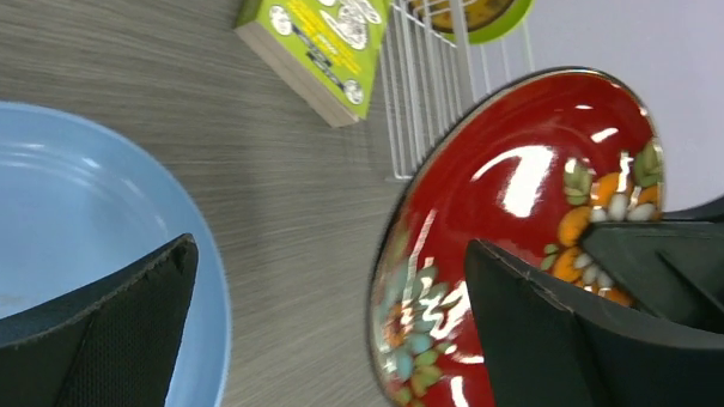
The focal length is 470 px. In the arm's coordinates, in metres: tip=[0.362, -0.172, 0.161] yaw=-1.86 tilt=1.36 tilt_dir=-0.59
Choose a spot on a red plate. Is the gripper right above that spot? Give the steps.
Red plate: pixel (557, 155)
Spot straight below the gripper: (88, 280)
Gap right in the image ≈ 0.074 m
Gap up in the image ≈ 0.043 m
Image right, in the arm's axes = (cos(yaw), sin(yaw)) = (cos(-1.86), sin(-1.86)) = (-0.285, -0.958)
Image up, in the arm's axes = (-sin(yaw), cos(yaw)) = (0.958, -0.285)
Move = gap right × image right + gap up × image up = 0.074 × (-0.285, -0.958) + 0.043 × (0.958, -0.285) = (0.020, -0.083) m
Goal = tip + move = (0.362, -0.172) + (0.020, -0.083) = (0.382, -0.255) m
Distance to move = √(0.020² + (-0.083)²) = 0.085 m
Lined up (within 0.02 m)? 0.085 ≥ 0.02, so no
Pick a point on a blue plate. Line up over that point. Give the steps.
Blue plate: pixel (65, 198)
Spot straight below the gripper: (88, 280)
Gap right in the image ≈ -0.023 m
Gap up in the image ≈ 0.034 m
Image right, in the arm's axes = (cos(yaw), sin(yaw)) = (cos(-1.86), sin(-1.86)) = (-0.285, -0.958)
Image up, in the arm's axes = (-sin(yaw), cos(yaw)) = (0.958, -0.285)
Move = gap right × image right + gap up × image up = -0.023 × (-0.285, -0.958) + 0.034 × (0.958, -0.285) = (0.039, 0.012) m
Goal = tip + move = (0.362, -0.172) + (0.039, 0.012) = (0.401, -0.160) m
Distance to move = √(0.039² + 0.012²) = 0.041 m
Lined up to begin with (within 0.02 m)? 0.041 ≥ 0.02, so no
